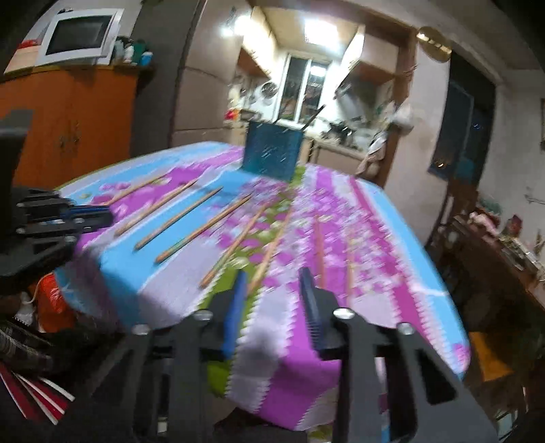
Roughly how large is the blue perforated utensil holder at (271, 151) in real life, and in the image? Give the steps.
True size ≈ 14.1 cm
Edges: (245, 144), (298, 157)
Size in the image = √((298 - 245)² + (157 - 144)²) = 55 px
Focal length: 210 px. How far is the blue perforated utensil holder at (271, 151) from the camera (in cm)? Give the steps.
Distance from the camera = focal length × true size / size in the image = 210 × 14.1 / 55 = 53.8 cm
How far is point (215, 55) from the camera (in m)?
0.92
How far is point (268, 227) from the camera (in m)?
0.32
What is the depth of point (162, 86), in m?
0.82
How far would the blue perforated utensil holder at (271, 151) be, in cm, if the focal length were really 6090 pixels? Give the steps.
Distance from the camera = focal length × true size / size in the image = 6090 × 14.1 / 55 = 1561.3 cm
